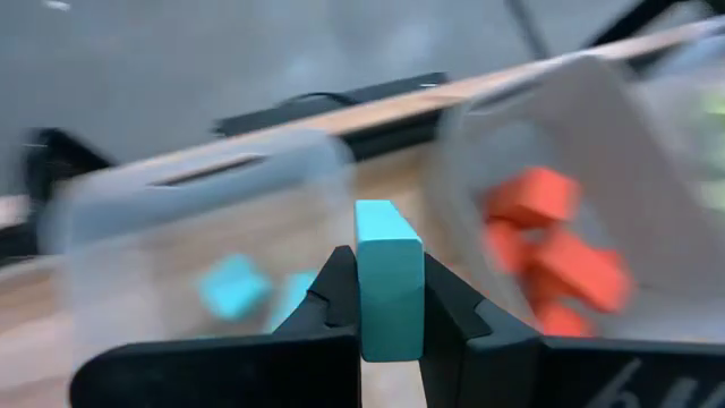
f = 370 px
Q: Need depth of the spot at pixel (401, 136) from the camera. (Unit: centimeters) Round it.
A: about 28 centimeters
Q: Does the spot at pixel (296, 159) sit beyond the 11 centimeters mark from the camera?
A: yes
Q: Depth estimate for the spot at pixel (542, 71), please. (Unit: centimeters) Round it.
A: about 25 centimeters
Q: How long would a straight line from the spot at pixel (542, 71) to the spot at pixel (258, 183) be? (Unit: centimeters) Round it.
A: about 21 centimeters
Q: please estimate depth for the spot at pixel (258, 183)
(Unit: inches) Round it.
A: about 10 inches
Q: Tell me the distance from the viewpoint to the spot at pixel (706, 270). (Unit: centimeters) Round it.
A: about 23 centimeters
